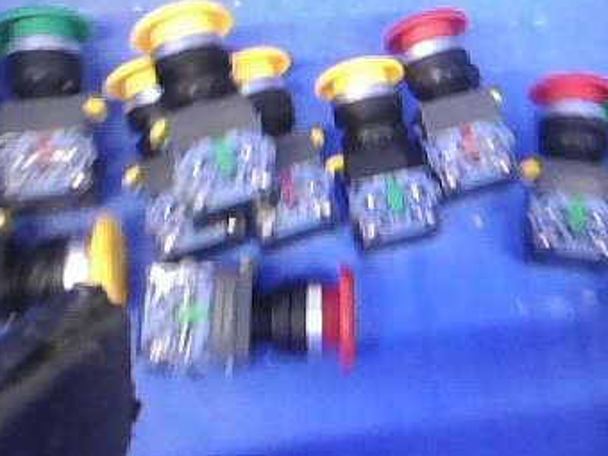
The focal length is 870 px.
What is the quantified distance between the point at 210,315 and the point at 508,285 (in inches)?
4.81

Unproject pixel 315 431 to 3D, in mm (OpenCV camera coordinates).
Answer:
(5, 77, 344)

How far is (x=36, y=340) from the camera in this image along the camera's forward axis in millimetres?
91

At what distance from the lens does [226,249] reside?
1.124 feet

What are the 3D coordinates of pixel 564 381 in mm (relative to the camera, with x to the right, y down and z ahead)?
(103, 61, 347)

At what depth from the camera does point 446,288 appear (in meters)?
0.359

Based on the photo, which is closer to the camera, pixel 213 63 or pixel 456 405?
pixel 213 63

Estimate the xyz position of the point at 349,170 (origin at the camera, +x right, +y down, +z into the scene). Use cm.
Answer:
(1.8, -2.2, 34.3)

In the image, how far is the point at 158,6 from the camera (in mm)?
390

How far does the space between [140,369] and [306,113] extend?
12.2 centimetres

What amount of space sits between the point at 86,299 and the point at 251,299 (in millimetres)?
229

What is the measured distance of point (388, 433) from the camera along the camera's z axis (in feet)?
1.127

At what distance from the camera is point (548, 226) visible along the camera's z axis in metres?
0.338

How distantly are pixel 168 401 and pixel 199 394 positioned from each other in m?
0.011

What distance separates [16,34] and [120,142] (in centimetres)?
5.7

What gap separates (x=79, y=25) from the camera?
1.178ft

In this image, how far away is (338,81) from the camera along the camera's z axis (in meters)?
0.354

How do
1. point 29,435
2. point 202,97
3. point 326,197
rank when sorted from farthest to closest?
point 326,197, point 202,97, point 29,435

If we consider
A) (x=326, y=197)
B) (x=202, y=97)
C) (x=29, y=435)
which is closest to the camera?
(x=29, y=435)

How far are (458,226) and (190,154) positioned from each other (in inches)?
4.73

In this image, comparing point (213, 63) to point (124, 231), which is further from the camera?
point (124, 231)

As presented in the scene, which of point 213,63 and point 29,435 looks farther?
point 213,63

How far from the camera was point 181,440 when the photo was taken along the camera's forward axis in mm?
342
